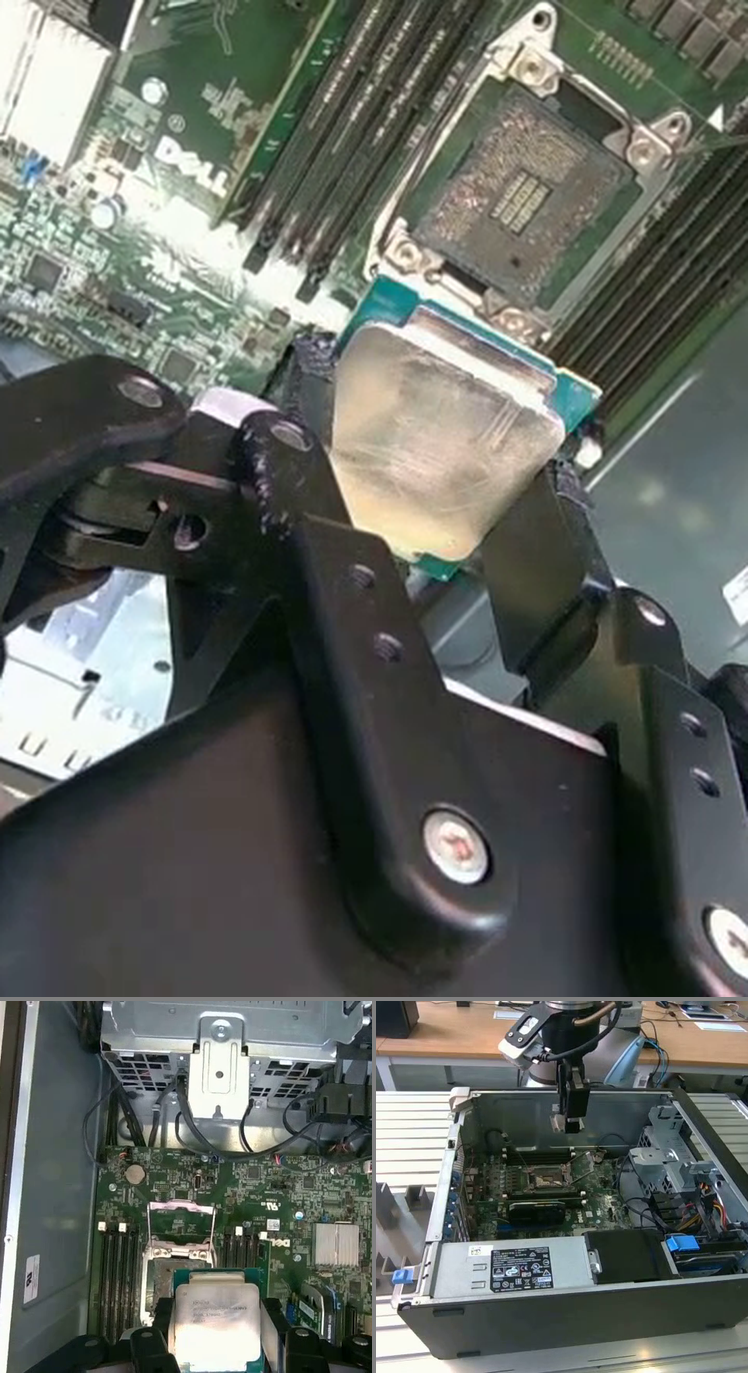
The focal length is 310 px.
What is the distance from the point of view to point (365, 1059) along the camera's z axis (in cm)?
23.9

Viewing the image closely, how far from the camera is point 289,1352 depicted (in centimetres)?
9.7

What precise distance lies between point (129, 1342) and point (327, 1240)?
250 millimetres

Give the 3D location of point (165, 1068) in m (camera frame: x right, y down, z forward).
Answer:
(-0.018, -0.107, 0.280)

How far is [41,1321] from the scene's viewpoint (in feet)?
0.745

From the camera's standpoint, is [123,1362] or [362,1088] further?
[362,1088]

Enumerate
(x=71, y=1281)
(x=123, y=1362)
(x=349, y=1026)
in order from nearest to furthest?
(x=123, y=1362), (x=349, y=1026), (x=71, y=1281)

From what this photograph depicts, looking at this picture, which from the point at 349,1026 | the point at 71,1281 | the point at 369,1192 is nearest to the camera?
the point at 349,1026

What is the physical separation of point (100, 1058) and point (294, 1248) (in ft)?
0.917

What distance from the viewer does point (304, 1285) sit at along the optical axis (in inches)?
11.01

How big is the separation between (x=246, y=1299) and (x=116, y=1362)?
0.247 feet

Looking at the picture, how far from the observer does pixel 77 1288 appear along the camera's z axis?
292 millimetres

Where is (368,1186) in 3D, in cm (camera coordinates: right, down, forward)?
(19.1, 0.0, 31.1)

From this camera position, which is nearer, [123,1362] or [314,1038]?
[123,1362]

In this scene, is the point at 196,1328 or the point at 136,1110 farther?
the point at 136,1110

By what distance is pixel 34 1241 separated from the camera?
21.3 centimetres

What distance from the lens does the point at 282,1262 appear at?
0.310 meters

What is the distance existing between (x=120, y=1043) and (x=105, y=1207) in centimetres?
15.8

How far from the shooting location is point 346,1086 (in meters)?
0.245

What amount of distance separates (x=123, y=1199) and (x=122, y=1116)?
0.095 meters

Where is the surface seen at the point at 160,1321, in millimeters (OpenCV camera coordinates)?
(-10, 56, 128)

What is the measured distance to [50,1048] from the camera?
0.689 ft

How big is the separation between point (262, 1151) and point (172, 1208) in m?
0.109
